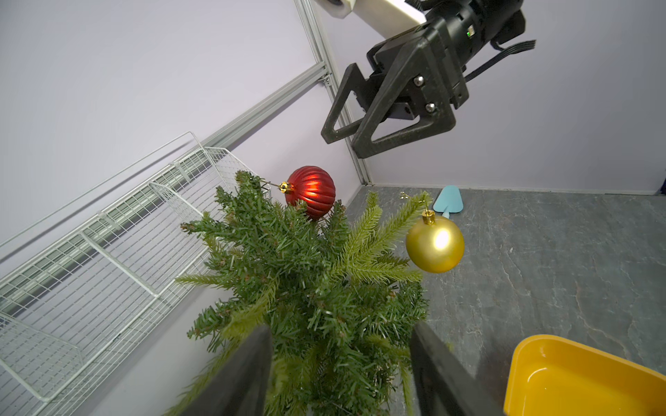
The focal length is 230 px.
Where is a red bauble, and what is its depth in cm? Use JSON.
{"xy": [308, 185], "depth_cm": 24.9}
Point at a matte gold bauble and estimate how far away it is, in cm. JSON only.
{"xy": [435, 241], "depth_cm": 23.5}
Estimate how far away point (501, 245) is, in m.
0.500
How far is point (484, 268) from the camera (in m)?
0.480
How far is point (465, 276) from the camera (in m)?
0.482
